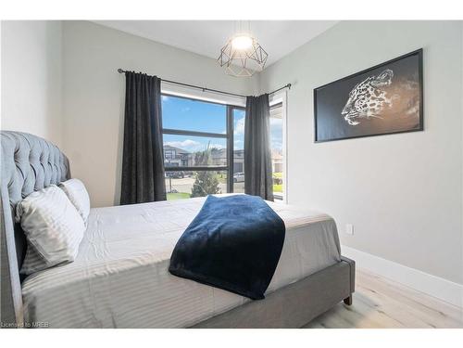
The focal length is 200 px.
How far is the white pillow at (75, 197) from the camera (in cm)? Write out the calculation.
Edges: (60, 182), (87, 222)
Actual size ≈ 33.3 cm
Apparent size = sqrt((87 - 60)^2 + (222 - 182)^2) = 48 px
Distance from the camera = focal length * actual size / apparent size = 200 * 33.3 / 48 = 138.7 cm
